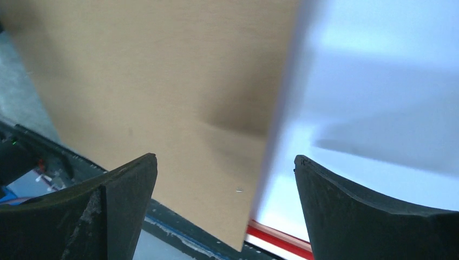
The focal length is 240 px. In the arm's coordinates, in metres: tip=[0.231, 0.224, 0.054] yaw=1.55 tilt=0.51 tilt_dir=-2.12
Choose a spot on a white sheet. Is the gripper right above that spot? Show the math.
White sheet: pixel (367, 117)
Spot straight below the gripper: (244, 132)
Gap right in the picture ≈ 0.073 m
Gap up in the picture ≈ 0.026 m
Picture right, in the arm's axes = (cos(yaw), sin(yaw)) = (cos(1.55), sin(1.55)) = (0.021, 1.000)
Picture up, in the arm's axes = (-sin(yaw), cos(yaw)) = (-1.000, 0.021)
Move = gap right × picture right + gap up × picture up = 0.073 × (0.021, 1.000) + 0.026 × (-1.000, 0.021) = (-0.024, 0.074) m
Goal = tip + move = (0.231, 0.224) + (-0.024, 0.074) = (0.207, 0.298) m
Length of the move = √((-0.024)² + 0.074²) = 0.078 m
Lined up (within 0.02 m)? 0.078 ≥ 0.02, so no
